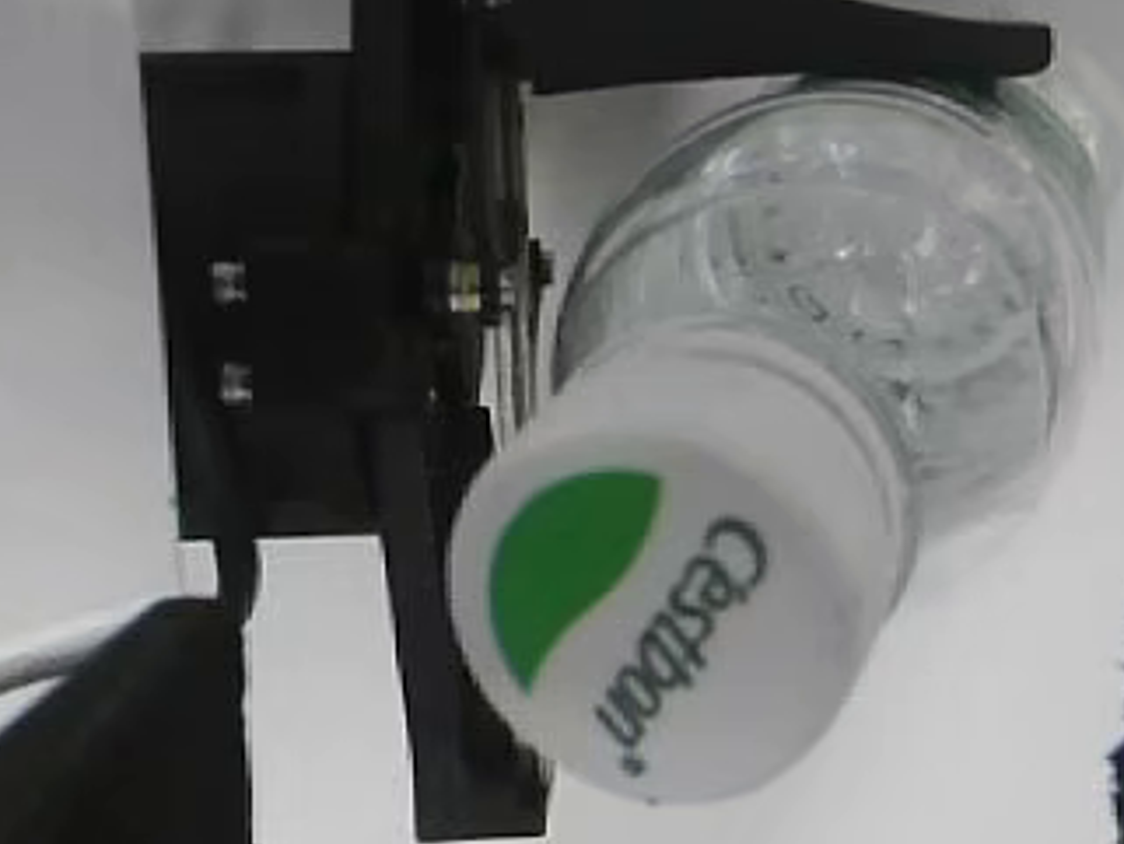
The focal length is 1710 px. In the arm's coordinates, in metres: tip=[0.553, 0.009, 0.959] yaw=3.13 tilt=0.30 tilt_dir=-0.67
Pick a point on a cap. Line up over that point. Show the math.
Cap: pixel (684, 576)
Going straight down, the gripper lands at: (708, 688)
Error right in the image ≈ -0.001 m
Error up in the image ≈ 0.009 m
Image right, in the arm's axes = (cos(yaw), sin(yaw)) = (cos(3.13), sin(3.13)) = (-1.000, 0.012)
Image up, in the arm's axes = (-sin(yaw), cos(yaw)) = (-0.012, -1.000)
Move = error right · image right + error up · image up = -0.001 · (-1.000, 0.012) + 0.009 · (-0.012, -1.000) = (0.001, -0.009) m
Goal = tip + move = (0.553, 0.009) + (0.001, -0.009) = (0.554, 0.000) m
Length of the move = √(0.001² + (-0.009)²) = 0.009 m
Already lined up (within 0.02 m)? 0.009 < 0.02, so yes
